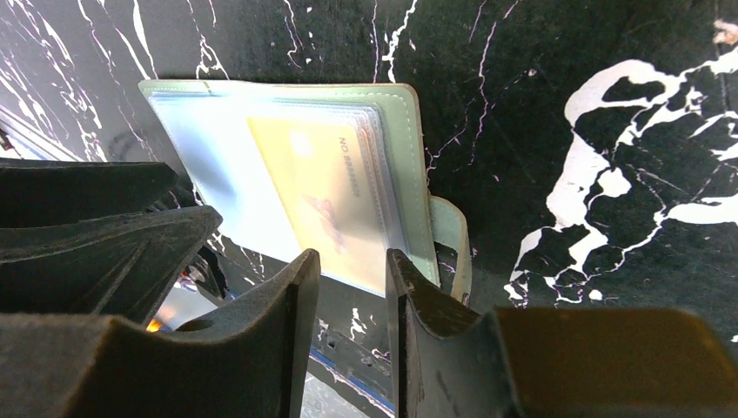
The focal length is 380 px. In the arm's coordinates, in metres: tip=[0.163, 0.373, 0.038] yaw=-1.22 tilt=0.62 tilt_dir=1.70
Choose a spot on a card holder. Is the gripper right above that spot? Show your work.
Card holder: at (300, 152)
Where the gripper would land: (373, 232)
Error right in the picture ~ -0.035 m
Error up in the picture ~ 0.028 m
Picture right, in the arm's axes = (cos(yaw), sin(yaw)) = (cos(-1.22), sin(-1.22)) = (0.344, -0.939)
Picture up, in the arm's axes = (-sin(yaw), cos(yaw)) = (0.939, 0.344)
Move = error right * picture right + error up * picture up = -0.035 * (0.344, -0.939) + 0.028 * (0.939, 0.344) = (0.014, 0.042) m
Target = tip + move = (0.163, 0.373) + (0.014, 0.042) = (0.177, 0.415) m
Length of the move = sqrt(0.014**2 + 0.042**2) = 0.044 m
Lined up (within 0.02 m)? 0.044 >= 0.02, so no
